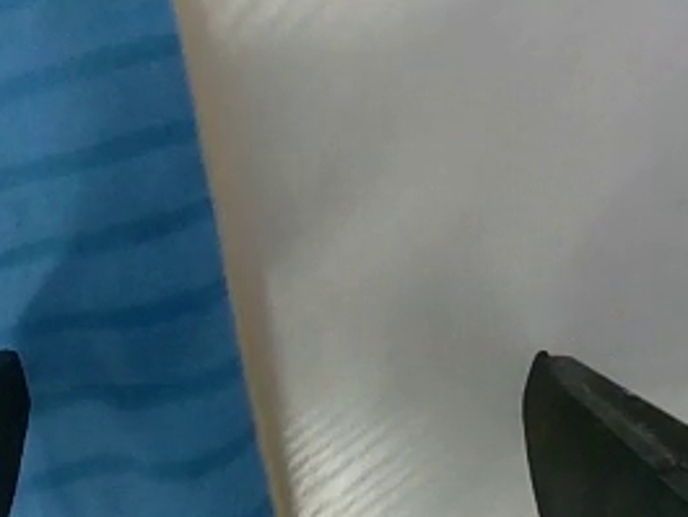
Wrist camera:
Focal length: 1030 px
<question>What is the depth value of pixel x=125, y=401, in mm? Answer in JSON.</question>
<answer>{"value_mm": 155}</answer>
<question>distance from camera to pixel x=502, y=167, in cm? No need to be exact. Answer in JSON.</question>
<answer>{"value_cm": 15}</answer>
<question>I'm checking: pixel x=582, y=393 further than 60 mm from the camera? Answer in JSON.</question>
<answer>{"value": true}</answer>
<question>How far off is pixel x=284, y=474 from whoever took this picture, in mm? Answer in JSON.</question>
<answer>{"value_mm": 163}</answer>
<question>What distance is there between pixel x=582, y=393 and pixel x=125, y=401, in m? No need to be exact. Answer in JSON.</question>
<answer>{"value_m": 0.07}</answer>
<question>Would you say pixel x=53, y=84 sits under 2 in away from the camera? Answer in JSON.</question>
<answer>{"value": false}</answer>
